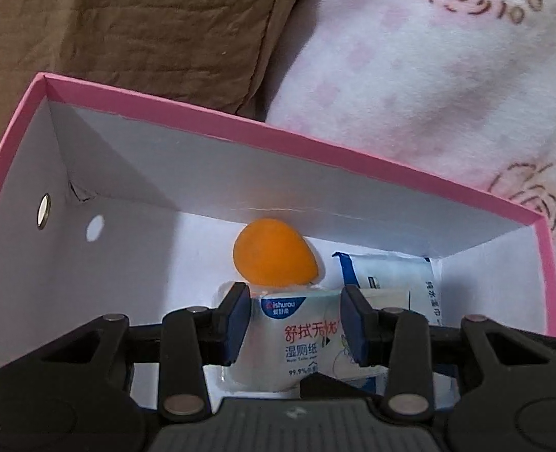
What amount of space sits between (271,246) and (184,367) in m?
0.14

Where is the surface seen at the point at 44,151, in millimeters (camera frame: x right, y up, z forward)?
(-105, 32, 147)

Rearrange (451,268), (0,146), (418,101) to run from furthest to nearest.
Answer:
(451,268) > (418,101) > (0,146)

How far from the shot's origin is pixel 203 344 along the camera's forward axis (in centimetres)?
9.9

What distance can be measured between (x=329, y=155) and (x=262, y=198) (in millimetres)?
57

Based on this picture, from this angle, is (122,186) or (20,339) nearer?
(20,339)

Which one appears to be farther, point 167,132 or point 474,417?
point 167,132

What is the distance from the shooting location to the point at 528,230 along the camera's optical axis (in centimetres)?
21.4

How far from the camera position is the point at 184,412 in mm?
61

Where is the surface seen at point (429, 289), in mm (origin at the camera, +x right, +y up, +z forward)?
(110, -47, 263)

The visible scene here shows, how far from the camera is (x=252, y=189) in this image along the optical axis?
0.647 feet

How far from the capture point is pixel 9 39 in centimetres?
12.9

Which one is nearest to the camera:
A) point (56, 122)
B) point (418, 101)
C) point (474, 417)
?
point (474, 417)

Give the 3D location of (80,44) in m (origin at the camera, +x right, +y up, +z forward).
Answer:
(-0.087, 0.077, 0.137)

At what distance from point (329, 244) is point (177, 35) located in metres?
0.17

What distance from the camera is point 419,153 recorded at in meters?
0.20

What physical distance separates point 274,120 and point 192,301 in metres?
0.12

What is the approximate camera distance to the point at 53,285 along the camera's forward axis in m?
0.19

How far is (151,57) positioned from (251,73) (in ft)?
0.18

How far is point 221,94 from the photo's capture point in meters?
0.19

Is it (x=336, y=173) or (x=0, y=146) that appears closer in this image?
(x=0, y=146)

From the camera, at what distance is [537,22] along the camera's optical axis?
13.1 cm

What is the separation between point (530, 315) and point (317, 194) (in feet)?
0.52
